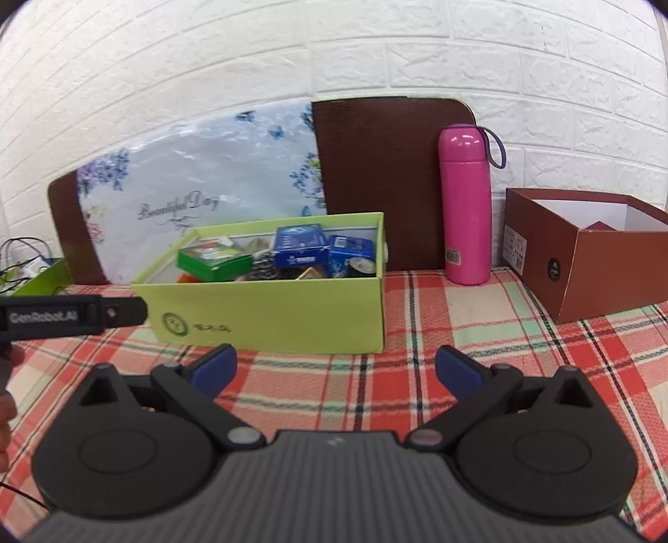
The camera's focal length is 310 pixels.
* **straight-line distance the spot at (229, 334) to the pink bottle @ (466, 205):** 12 inches
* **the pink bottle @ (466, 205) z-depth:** 13 inches
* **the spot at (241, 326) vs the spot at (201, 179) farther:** The spot at (201, 179)
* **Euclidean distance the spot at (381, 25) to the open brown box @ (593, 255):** 15 inches
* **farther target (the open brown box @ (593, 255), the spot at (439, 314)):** The spot at (439, 314)
